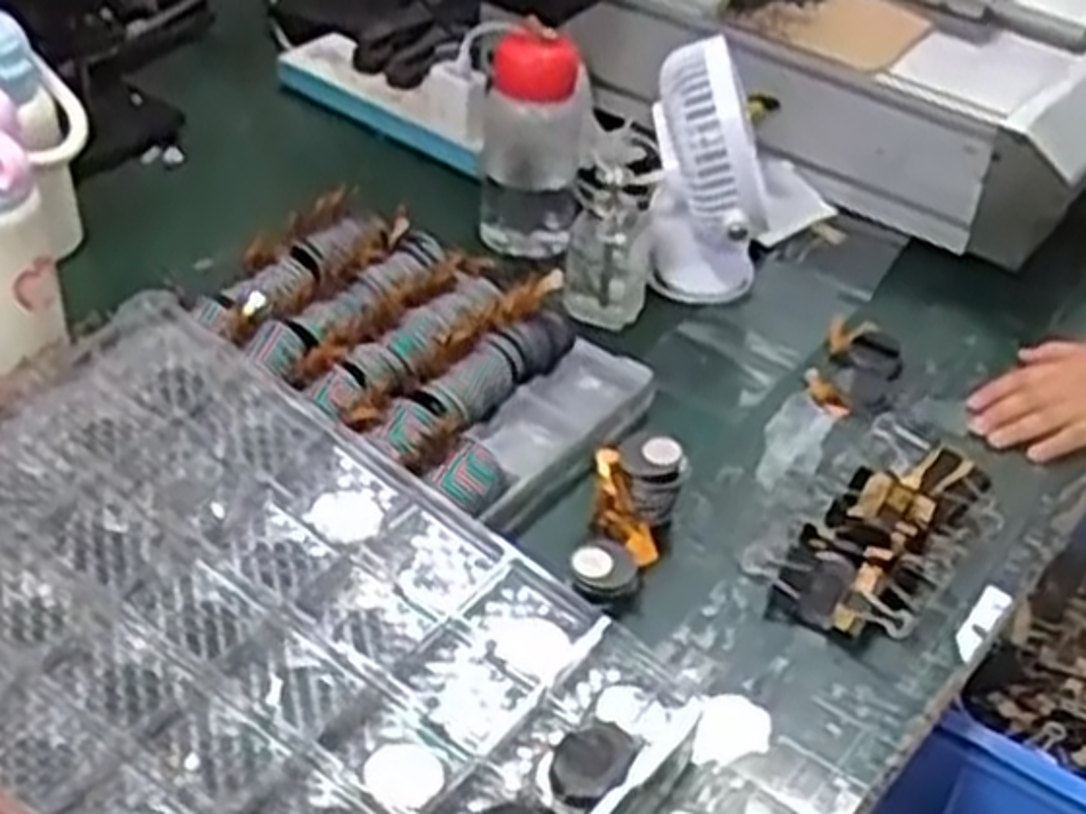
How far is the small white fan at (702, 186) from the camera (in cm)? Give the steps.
Edge pixels: (714, 35), (710, 305)
Actual span ≈ 20.8 cm
Span in the image = √((714 − 710)² + (305 − 35)²) = 270 px
Focal length ≈ 1430 px
Distance = focal length × actual span ÷ span in the image = 1430 × 20.8 ÷ 270 = 110.2 cm
